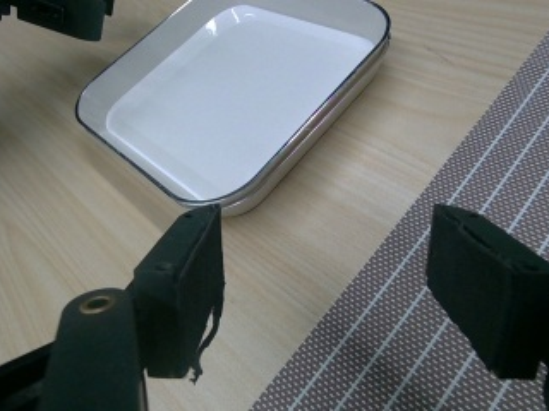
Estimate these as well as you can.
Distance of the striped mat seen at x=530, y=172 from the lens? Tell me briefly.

About 0.154 meters from the camera.

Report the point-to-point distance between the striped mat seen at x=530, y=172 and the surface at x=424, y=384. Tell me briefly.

Just about 0.100 meters.

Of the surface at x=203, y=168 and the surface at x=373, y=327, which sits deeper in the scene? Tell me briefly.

I think the surface at x=203, y=168.

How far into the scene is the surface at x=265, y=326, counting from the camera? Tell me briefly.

The depth is 0.154 meters.

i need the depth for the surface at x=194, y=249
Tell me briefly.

Around 0.078 meters.

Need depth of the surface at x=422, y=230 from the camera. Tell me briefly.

Depth: 0.155 meters.

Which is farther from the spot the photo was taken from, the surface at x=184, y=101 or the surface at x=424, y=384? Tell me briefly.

The surface at x=184, y=101 is further away.

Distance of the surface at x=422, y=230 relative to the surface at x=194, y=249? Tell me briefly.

Roughly 0.111 meters.

